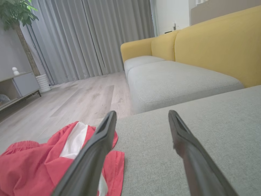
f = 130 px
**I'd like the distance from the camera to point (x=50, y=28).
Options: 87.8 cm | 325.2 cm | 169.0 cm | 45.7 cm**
325.2 cm

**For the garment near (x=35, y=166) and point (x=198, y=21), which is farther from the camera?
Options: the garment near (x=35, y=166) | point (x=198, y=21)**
point (x=198, y=21)

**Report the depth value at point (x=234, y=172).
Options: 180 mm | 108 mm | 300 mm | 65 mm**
180 mm

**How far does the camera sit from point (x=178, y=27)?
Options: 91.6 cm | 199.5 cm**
199.5 cm

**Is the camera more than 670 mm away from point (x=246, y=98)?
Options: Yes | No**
No

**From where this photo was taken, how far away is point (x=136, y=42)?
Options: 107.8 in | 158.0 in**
107.8 in

